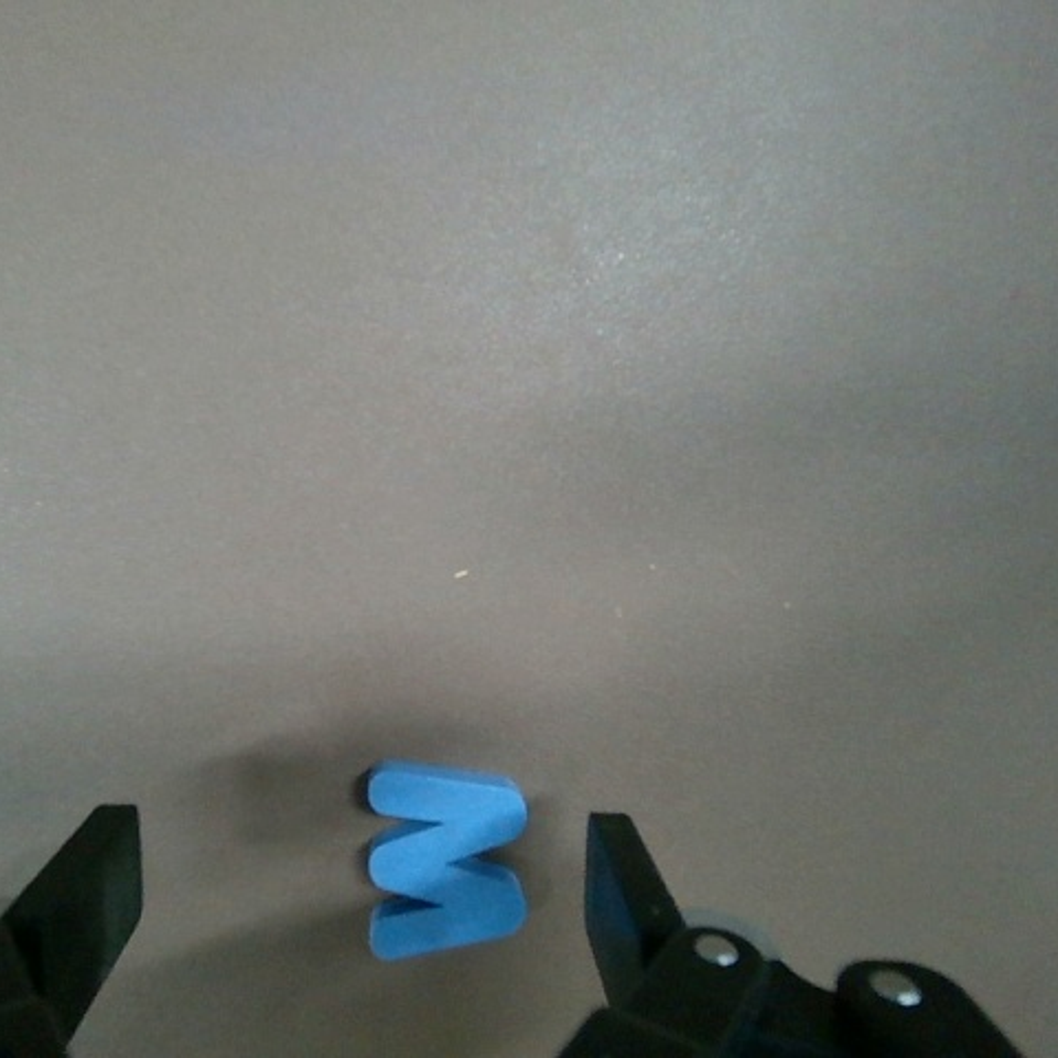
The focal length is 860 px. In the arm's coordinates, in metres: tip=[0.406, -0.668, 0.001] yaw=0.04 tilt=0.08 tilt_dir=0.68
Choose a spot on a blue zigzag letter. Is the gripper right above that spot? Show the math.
Blue zigzag letter: pixel (457, 898)
Spot straight below the gripper: (363, 855)
Gap right in the picture: about 0.018 m
Gap up in the picture: about -0.009 m
Picture right, in the arm's axes = (cos(yaw), sin(yaw)) = (cos(0.04), sin(0.04)) = (0.999, 0.040)
Picture up, in the arm's axes = (-sin(yaw), cos(yaw)) = (-0.040, 0.999)
Move = gap right * picture right + gap up * picture up = 0.018 * (0.999, 0.040) + (-0.009) * (-0.040, 0.999) = (0.018, -0.008) m
Goal = tip + move = (0.406, -0.668) + (0.018, -0.008) = (0.424, -0.676) m
Length of the move = sqrt(0.018^2 + (-0.008)^2) = 0.01970 m
Lined up (within 0.02 m)? 0.01970 < 0.02, so yes
